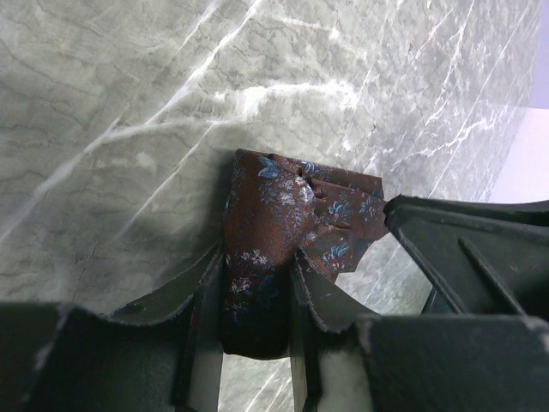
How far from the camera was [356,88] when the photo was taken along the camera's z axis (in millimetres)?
210

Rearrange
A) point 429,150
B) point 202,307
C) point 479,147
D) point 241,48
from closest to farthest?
point 202,307 → point 241,48 → point 429,150 → point 479,147

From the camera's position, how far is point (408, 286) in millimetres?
442

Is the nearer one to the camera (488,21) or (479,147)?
(488,21)

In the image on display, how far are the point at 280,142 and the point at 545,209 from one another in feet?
0.47

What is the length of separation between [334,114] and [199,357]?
16.2 centimetres

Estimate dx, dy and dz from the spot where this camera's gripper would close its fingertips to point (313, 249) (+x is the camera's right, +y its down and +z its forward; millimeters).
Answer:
(25, 2, 11)

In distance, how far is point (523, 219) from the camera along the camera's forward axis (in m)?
0.17

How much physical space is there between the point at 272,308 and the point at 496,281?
0.11m

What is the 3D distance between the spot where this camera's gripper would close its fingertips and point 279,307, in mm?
35

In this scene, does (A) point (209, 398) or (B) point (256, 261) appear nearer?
(A) point (209, 398)

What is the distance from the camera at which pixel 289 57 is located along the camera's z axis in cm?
16.0

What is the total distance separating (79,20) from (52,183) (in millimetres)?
49

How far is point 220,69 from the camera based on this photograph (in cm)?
13.4

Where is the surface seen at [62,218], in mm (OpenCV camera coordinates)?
(-69, 3, 108)

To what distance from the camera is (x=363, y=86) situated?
0.704 ft

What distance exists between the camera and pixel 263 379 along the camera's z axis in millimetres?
237

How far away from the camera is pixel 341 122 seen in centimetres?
20.9

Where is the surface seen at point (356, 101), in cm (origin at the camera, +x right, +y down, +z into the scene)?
(5.3, -6.8, 21.4)

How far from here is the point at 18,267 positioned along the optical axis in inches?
4.07

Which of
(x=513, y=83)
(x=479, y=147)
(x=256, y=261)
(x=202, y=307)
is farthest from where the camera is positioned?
(x=513, y=83)

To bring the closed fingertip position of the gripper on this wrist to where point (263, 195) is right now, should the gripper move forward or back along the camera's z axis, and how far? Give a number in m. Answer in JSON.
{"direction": "back", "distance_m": 0.030}

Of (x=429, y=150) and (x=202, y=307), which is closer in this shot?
(x=202, y=307)

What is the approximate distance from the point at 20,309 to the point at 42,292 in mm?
93

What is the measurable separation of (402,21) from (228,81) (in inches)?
6.18

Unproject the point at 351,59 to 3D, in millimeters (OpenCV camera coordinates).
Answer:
(46, -87, 197)

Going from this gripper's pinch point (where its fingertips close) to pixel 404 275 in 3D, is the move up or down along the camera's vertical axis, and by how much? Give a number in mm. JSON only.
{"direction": "down", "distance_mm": 66}
